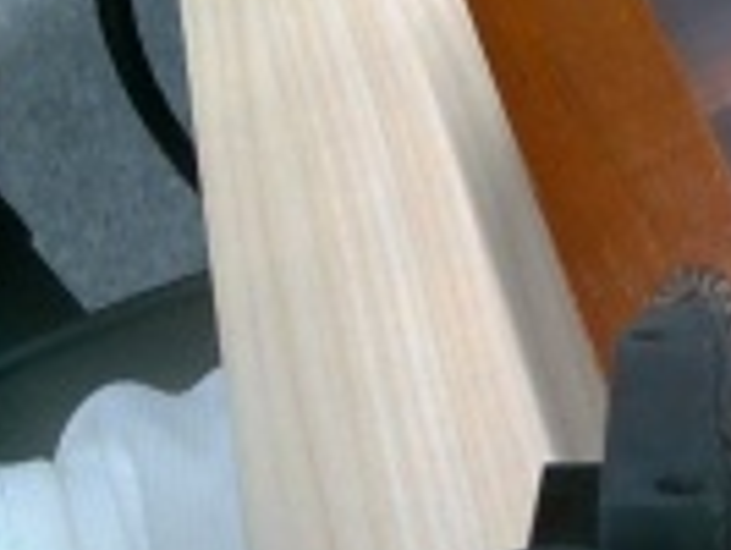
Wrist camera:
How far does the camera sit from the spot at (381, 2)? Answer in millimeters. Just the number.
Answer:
267
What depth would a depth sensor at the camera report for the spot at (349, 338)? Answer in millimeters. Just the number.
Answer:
222
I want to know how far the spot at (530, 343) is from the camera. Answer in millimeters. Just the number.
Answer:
204
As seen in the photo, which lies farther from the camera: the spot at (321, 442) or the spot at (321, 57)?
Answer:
spot at (321, 57)
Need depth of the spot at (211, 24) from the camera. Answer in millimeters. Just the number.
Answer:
289
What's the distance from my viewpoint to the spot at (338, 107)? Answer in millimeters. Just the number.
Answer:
255
